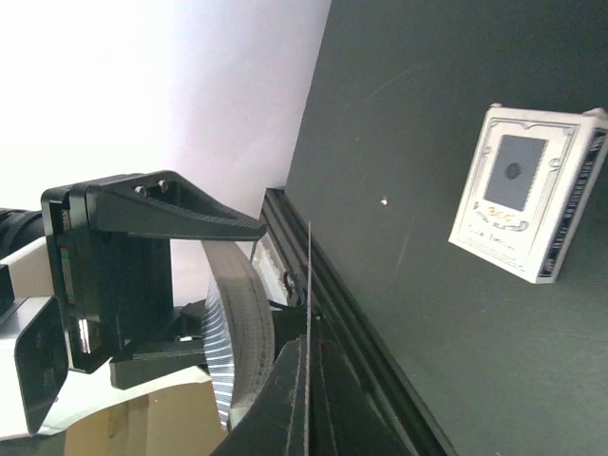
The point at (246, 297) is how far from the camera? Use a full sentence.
The estimated depth of the point at (246, 297) from the camera is 15 centimetres.
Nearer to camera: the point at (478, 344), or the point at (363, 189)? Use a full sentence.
Comparing the point at (478, 344) with the point at (363, 189), the nearer to the camera is the point at (478, 344).
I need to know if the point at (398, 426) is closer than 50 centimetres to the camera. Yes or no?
yes
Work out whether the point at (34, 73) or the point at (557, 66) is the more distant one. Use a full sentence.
Between the point at (34, 73) and the point at (557, 66), the one lying at greater depth is the point at (34, 73).
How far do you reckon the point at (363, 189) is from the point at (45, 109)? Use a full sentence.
The estimated distance from the point at (45, 109) to the point at (363, 189) is 45 centimetres.
